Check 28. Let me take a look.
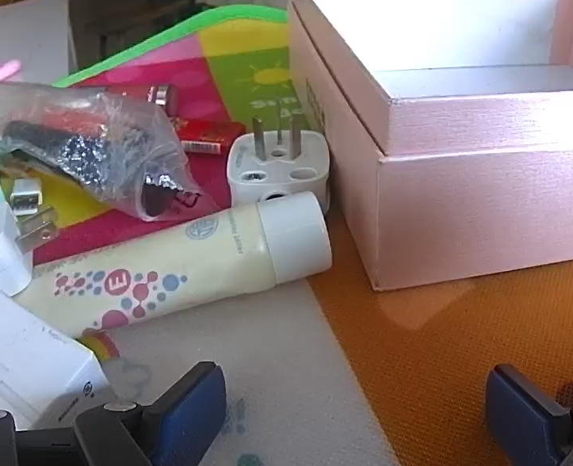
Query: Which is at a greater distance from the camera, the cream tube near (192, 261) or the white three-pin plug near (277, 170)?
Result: The white three-pin plug
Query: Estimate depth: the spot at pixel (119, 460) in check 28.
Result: Roughly 3.2 inches
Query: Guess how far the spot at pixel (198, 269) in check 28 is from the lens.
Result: Roughly 7.0 inches
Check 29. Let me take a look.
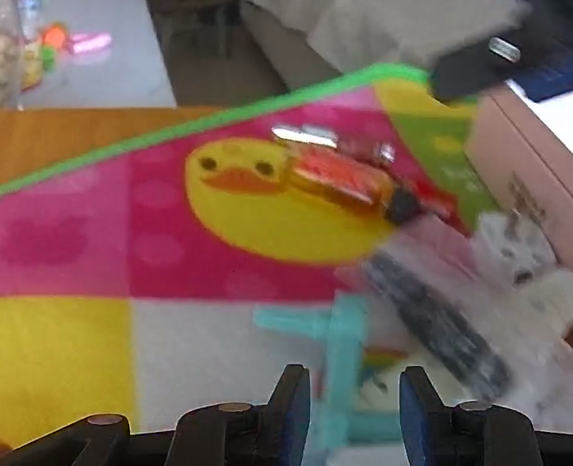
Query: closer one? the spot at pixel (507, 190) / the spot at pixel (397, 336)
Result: The spot at pixel (397, 336)
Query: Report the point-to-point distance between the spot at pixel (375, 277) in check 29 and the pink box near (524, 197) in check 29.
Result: Roughly 5.2 inches
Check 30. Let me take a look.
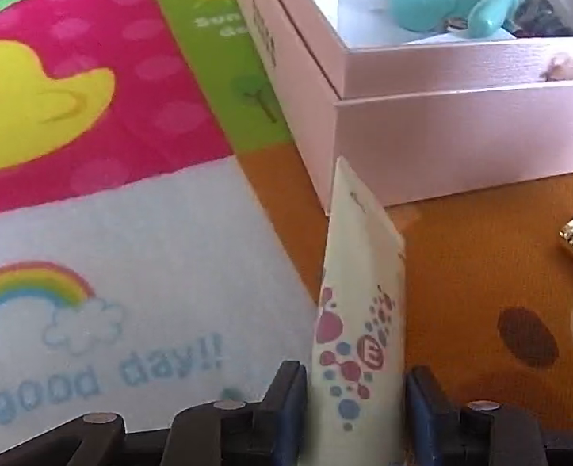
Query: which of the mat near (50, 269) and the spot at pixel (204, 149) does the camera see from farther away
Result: The spot at pixel (204, 149)
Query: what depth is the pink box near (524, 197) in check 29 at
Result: Roughly 13.0 inches
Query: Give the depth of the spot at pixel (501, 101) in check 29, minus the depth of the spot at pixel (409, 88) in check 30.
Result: 7.2 inches
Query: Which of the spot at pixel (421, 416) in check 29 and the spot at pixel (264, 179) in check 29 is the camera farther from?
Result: The spot at pixel (264, 179) in check 29
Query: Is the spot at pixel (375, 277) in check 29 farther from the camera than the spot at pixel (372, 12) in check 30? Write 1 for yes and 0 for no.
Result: 0
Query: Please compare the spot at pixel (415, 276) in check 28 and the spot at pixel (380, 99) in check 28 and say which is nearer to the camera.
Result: The spot at pixel (380, 99) in check 28
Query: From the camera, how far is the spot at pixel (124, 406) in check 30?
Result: Roughly 6.4 inches
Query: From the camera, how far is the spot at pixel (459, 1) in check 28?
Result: Roughly 13.0 inches
